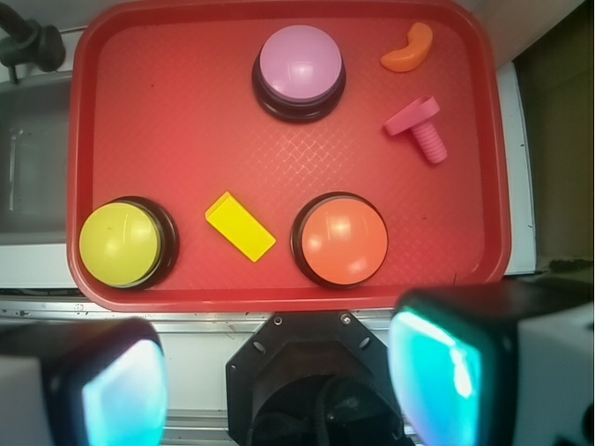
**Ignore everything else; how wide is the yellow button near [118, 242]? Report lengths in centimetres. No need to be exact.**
About 7 cm.

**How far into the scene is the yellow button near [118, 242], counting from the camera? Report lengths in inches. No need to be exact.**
About 10 in.

